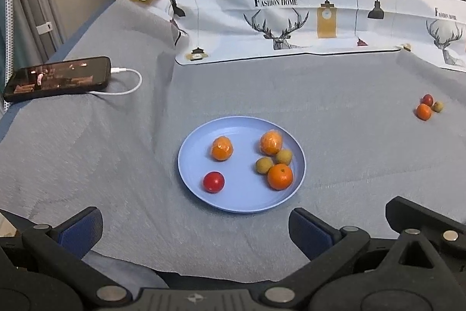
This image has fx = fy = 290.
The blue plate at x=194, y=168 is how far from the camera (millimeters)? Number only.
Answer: 453
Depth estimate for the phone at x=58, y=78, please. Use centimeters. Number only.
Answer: 37
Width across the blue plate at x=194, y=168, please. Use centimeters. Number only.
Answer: 20
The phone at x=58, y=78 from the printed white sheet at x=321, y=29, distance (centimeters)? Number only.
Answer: 73
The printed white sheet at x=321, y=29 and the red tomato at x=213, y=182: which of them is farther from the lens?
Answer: printed white sheet
